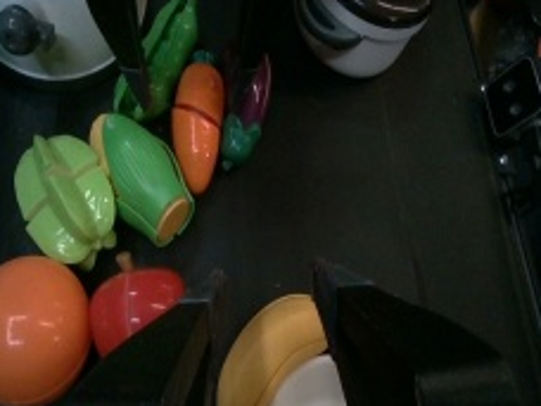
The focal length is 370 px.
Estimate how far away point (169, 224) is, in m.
0.22
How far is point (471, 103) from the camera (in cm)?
34.1
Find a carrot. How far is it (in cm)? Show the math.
Location: (198, 105)
Endpoints: (172, 123), (219, 129)
Size in pixels = √((219 − 172)² + (129 − 123)²) = 47 px
Real size ≈ 3.1 cm
Distance = focal length × real size / size in pixels = 370 × 3.1 / 47 = 24.4 cm
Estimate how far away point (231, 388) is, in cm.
21.0
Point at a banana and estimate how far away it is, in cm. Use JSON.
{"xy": [290, 331], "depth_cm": 22.0}
